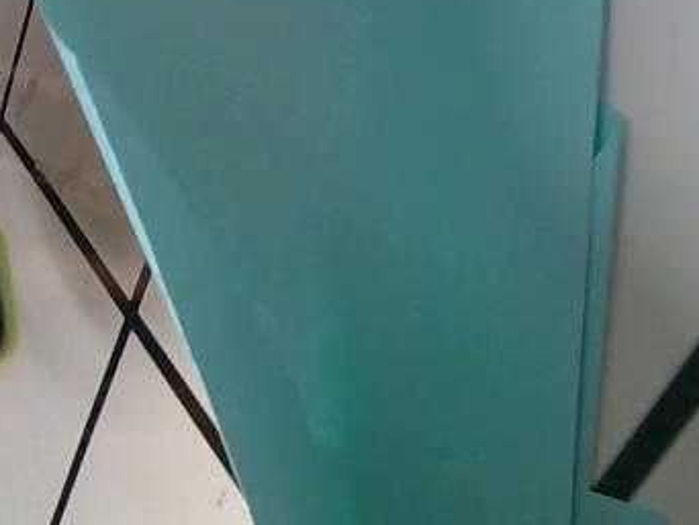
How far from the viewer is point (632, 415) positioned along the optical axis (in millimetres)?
84

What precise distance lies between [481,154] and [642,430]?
1.41 inches

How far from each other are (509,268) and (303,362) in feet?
0.087

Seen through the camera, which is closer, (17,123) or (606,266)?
(606,266)

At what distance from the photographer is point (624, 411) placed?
3.32 inches

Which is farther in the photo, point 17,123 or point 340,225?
point 17,123

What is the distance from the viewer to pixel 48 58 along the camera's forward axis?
207mm

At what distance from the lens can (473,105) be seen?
0.097 metres

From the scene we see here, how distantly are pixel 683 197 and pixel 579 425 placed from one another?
26 millimetres

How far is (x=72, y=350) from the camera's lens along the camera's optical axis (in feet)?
0.601

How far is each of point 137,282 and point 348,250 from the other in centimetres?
7.6

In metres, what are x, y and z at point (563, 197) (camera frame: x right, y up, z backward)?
(0.023, 0.007, -0.091)

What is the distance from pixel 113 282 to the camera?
0.562 ft

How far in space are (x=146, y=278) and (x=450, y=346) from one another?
85 millimetres

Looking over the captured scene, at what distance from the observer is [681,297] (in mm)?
82

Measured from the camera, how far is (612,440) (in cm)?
8.5

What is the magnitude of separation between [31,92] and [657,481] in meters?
0.188

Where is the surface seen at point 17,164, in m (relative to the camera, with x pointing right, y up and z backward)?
(-0.090, 0.026, -0.218)

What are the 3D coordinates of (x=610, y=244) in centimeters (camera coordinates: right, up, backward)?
(2.8, 0.2, -8.8)

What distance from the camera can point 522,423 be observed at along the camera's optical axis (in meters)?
0.090
